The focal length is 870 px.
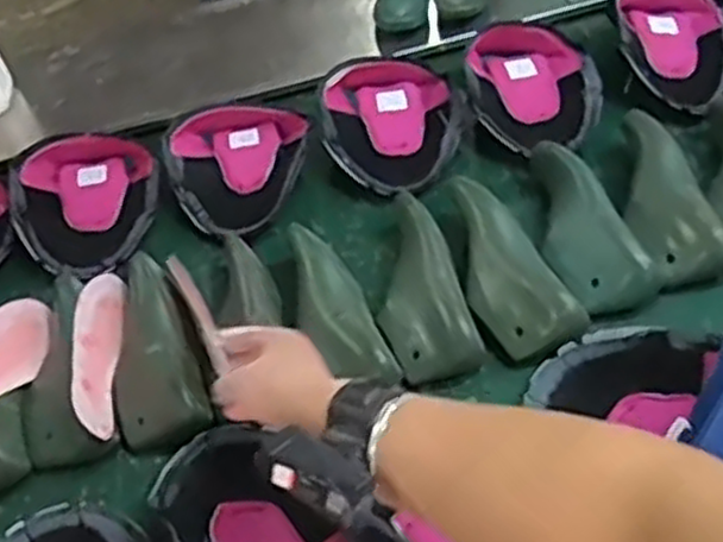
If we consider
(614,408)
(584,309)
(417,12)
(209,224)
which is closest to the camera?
(614,408)

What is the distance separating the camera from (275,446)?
50.0 cm

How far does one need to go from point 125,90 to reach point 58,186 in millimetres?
201

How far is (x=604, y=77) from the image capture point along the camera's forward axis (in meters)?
0.997

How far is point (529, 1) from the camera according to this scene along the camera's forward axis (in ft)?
3.947

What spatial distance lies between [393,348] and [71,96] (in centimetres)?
63.3

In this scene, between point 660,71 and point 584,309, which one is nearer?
point 584,309

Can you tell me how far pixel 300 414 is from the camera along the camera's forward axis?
1.810ft

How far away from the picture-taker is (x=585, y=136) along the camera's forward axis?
0.941 metres

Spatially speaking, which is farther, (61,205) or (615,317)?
(61,205)

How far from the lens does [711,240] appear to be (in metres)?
0.814

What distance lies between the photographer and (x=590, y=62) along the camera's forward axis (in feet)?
3.340

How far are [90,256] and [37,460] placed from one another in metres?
0.266

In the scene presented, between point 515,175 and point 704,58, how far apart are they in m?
0.287

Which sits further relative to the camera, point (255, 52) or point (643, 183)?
point (255, 52)

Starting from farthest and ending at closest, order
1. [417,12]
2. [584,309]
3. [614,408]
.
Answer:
1. [417,12]
2. [584,309]
3. [614,408]

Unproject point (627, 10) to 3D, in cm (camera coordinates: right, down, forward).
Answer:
(32.8, -32.2, 107.1)

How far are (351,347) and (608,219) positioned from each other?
0.273m

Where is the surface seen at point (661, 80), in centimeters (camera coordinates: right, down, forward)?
(34.4, -21.9, 99.5)

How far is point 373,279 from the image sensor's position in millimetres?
890

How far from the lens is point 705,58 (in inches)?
40.44

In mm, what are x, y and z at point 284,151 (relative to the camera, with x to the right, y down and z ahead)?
(-90, -140, 1017)

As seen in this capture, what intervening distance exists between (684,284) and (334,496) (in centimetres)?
47.6
